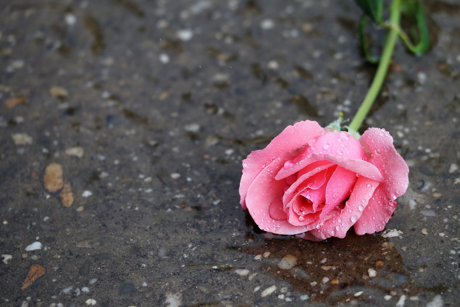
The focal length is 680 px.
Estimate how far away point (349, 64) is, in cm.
43.0
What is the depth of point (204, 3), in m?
0.49
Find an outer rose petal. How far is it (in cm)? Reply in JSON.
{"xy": [275, 152], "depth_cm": 28.7}
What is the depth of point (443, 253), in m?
0.30
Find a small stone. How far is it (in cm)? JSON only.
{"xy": [53, 177], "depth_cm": 36.5}
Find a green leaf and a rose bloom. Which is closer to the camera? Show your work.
Green leaf: pixel (365, 42), depth ~ 41.9 cm
Rose bloom: pixel (323, 181), depth ~ 28.0 cm
Comparison: 28.0 < 41.9
Closer to the camera: rose bloom
